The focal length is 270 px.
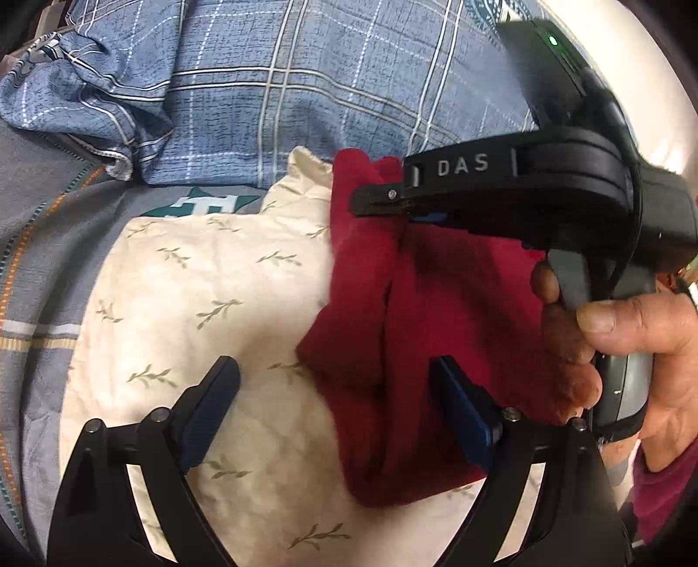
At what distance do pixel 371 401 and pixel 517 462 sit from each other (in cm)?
7.0

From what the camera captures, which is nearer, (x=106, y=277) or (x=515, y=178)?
(x=515, y=178)

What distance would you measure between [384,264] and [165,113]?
235 millimetres

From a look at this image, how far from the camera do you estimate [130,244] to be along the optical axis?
14.6 centimetres

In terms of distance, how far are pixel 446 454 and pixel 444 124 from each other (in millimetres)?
279

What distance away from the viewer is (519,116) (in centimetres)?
22.9

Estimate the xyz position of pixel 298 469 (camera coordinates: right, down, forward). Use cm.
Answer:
(-1.6, 7.7, 9.2)

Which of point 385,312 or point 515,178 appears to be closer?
point 515,178

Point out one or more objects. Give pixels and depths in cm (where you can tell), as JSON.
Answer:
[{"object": "grey striped bedsheet", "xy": [39, 262]}, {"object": "dark red garment", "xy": [436, 314], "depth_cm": 12.5}, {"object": "cream leaf-print pillow", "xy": [196, 305], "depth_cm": 12.7}]

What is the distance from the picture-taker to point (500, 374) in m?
0.113

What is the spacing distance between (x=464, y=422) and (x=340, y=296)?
3.08 inches

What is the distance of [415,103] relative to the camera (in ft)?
0.690

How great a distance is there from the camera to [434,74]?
0.197 m

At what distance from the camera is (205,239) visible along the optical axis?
16.1cm

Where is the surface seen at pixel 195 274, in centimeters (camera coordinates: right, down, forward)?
(-8.1, -0.6, 13.9)

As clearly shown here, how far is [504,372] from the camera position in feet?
0.372

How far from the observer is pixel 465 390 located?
0.083 meters

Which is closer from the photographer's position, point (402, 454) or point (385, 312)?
point (402, 454)
